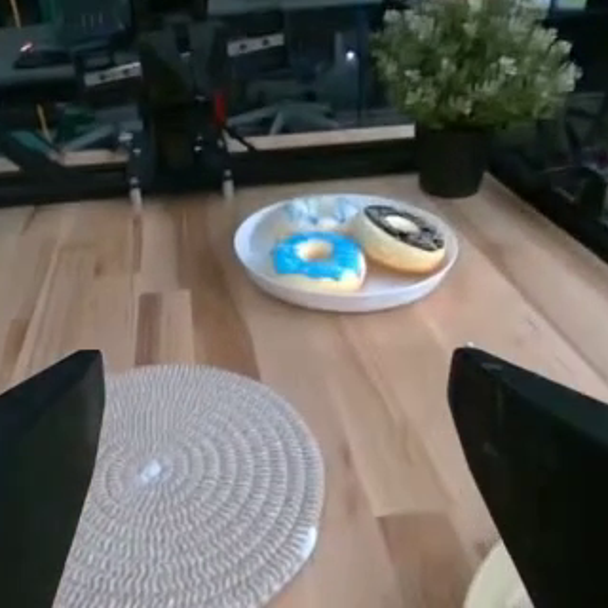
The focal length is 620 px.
Can you tell whether the blue-iced donut at 316,257 is broader than 3.8 cm?

Yep.

What depth does the camera see the blue-iced donut at 316,257 at? Round it.

51 cm.

